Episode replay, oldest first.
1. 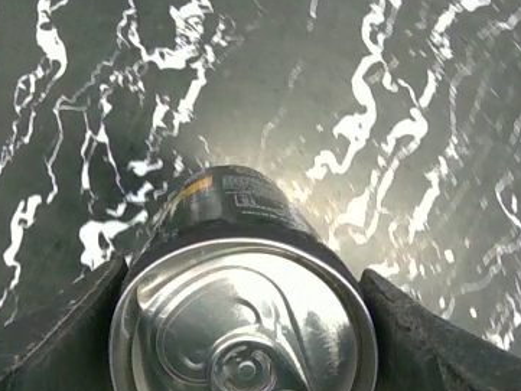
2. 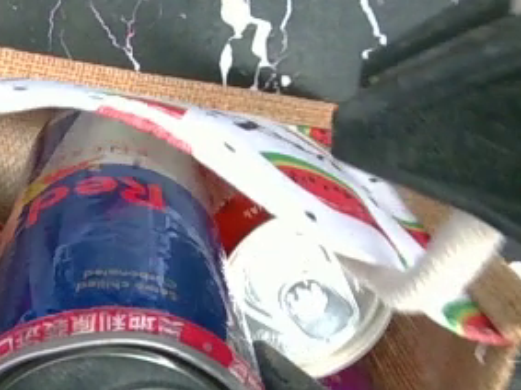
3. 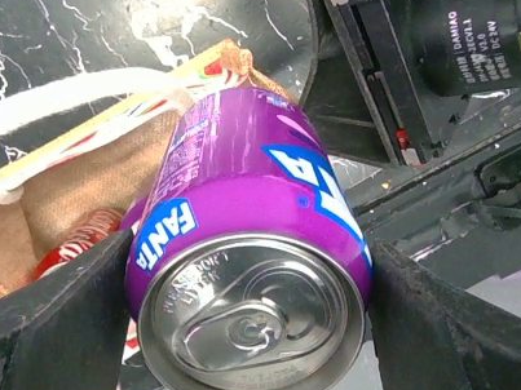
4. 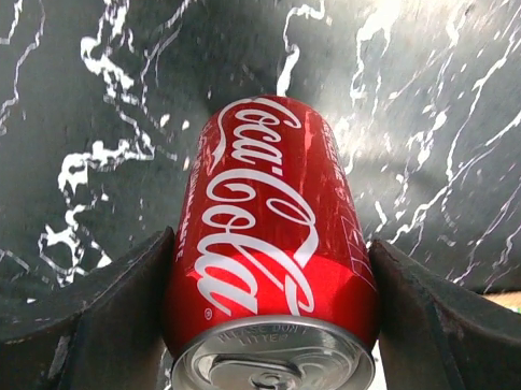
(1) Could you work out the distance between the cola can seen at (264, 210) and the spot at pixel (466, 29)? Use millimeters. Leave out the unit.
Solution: 167
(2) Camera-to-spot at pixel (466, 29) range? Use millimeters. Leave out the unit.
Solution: 210
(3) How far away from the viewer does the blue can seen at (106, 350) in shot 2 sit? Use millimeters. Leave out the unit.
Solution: 97
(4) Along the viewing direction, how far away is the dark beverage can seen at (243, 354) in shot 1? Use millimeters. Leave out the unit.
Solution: 110
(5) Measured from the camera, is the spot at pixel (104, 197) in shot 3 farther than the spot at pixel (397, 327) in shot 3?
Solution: Yep.
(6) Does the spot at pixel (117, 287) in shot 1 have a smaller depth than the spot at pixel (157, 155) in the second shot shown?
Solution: Yep.
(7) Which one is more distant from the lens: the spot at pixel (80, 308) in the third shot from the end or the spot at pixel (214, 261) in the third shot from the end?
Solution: spot at pixel (214, 261) in the third shot from the end
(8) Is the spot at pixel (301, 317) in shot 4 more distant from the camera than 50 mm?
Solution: Yep.
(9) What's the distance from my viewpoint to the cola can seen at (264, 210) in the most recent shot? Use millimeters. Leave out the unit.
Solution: 115
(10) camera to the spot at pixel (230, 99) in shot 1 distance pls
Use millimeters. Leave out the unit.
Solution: 402
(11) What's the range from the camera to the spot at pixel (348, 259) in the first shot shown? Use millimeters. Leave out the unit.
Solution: 418
